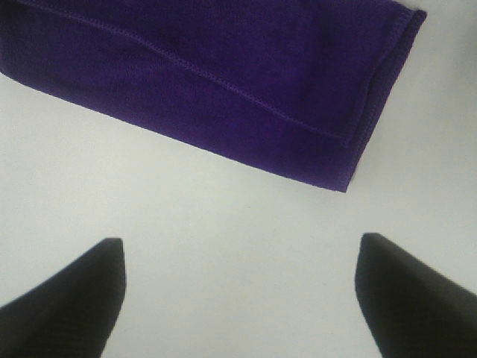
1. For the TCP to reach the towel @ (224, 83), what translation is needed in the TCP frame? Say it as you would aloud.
one centimetre left, four centimetres up, fourteen centimetres forward
